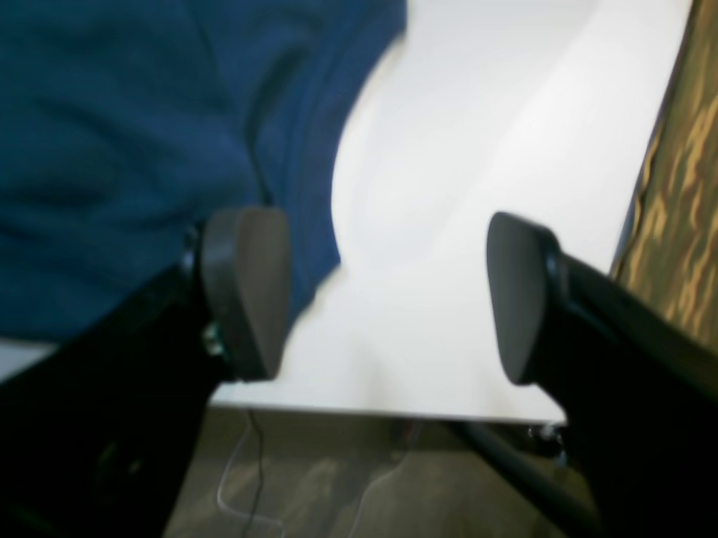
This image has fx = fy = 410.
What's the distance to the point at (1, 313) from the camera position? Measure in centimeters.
~17.5 cm
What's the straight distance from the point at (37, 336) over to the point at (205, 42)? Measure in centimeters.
~14.5 cm
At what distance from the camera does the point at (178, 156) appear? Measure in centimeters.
~18.7 cm
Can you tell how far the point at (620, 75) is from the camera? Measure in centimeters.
~28.8 cm
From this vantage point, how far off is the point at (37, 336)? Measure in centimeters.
~18.1 cm
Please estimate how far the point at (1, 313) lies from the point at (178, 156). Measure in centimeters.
~9.5 cm
